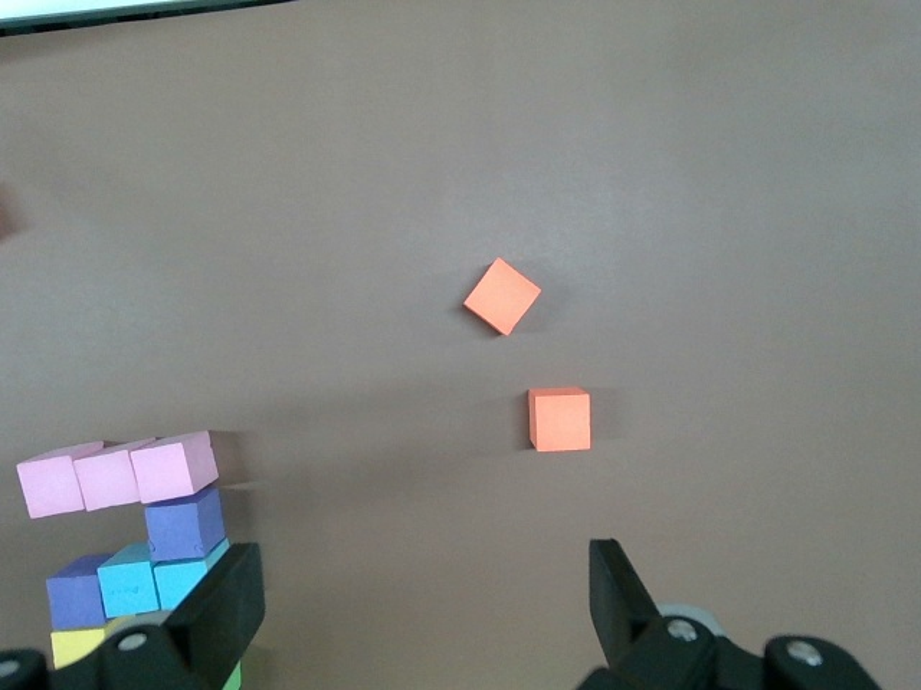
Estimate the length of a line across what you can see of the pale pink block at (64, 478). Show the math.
Physical size ≈ 6.8 cm
Edges: (58, 450), (72, 511)
Apparent size = √((72 − 58)² + (511 − 450)²) = 63 px
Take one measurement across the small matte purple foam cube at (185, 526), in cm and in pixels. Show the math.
Physical size ≈ 6.9 cm
Edges: (181, 499), (190, 558)
Apparent size = √((190 − 181)² + (558 − 499)²) = 60 px
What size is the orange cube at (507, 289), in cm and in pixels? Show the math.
Physical size ≈ 6.2 cm
Edges: (485, 319), (520, 273)
Apparent size = √((520 − 485)² + (319 − 273)²) = 58 px
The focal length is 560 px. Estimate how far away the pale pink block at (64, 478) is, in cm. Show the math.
Depth = focal length × physical size ÷ apparent size = 560 × 6.8 ÷ 63 = 60.4 cm
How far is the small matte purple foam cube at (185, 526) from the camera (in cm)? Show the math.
Depth = focal length × physical size ÷ apparent size = 560 × 6.9 ÷ 60 = 64.4 cm
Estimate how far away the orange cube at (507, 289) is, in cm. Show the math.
Depth = focal length × physical size ÷ apparent size = 560 × 6.2 ÷ 58 = 59.9 cm
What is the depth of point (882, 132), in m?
0.647
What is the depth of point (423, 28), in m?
0.634
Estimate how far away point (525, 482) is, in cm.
67.5
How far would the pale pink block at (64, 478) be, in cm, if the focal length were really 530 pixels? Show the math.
Depth = focal length × physical size ÷ apparent size = 530 × 6.8 ÷ 63 = 57.2 cm
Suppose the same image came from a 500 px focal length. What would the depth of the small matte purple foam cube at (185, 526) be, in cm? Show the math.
Depth = focal length × physical size ÷ apparent size = 500 × 6.9 ÷ 60 = 57.5 cm
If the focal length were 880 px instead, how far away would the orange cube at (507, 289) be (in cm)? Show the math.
Depth = focal length × physical size ÷ apparent size = 880 × 6.2 ÷ 58 = 94.1 cm
